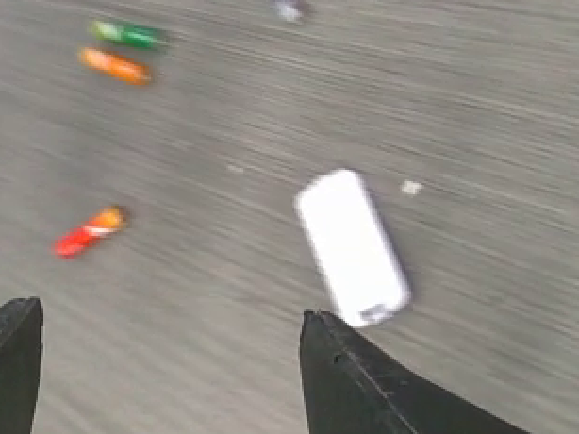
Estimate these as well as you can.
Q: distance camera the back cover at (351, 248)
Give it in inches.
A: 11.4in.
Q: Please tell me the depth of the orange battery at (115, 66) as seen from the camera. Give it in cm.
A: 35.6cm.
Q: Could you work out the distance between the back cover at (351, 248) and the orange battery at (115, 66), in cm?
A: 15.3cm.
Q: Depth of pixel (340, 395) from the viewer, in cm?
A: 11.5cm.
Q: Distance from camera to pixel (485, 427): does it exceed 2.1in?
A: Yes.
